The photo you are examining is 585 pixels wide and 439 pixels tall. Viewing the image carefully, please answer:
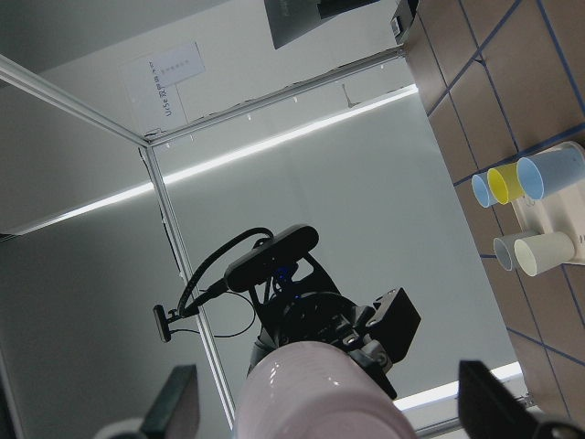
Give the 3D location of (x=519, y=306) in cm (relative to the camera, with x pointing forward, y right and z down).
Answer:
(116.8, 62.0, 24.0)

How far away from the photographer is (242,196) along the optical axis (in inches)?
102.25

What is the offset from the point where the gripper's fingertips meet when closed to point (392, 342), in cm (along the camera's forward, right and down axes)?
(10.8, 5.0, 2.0)

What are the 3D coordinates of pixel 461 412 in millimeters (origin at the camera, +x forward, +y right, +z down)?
(141, 56, 65)

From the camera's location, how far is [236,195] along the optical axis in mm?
2602

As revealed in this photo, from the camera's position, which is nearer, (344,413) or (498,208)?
(344,413)

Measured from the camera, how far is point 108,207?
2.68m

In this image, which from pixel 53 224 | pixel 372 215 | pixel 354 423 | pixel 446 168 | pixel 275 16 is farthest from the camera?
pixel 53 224

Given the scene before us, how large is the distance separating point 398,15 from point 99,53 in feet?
7.58

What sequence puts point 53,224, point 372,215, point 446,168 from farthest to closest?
point 53,224, point 372,215, point 446,168

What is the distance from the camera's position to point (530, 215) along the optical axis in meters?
0.93

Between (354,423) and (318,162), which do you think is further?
(318,162)

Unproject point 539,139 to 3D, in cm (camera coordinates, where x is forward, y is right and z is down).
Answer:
(79.4, 45.9, -15.0)

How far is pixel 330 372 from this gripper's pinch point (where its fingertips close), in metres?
0.07

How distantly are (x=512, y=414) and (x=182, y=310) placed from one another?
390 mm

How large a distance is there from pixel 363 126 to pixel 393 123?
0.18m

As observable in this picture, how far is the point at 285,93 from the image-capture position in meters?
1.44

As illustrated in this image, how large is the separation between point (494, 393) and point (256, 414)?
0.483ft

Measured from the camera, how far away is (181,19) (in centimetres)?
281.9

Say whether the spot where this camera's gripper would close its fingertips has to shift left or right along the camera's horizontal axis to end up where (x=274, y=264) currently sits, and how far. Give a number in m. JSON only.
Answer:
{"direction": "left", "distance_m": 0.029}

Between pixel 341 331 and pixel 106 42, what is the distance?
3.15 metres

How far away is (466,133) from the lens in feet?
3.65

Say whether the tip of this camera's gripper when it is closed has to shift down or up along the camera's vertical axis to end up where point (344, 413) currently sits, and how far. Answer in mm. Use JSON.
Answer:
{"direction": "down", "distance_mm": 34}

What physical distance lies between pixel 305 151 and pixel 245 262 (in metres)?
2.25

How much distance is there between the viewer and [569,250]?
80.2cm

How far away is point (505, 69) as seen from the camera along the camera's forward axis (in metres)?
0.83

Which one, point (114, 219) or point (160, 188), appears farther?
point (114, 219)
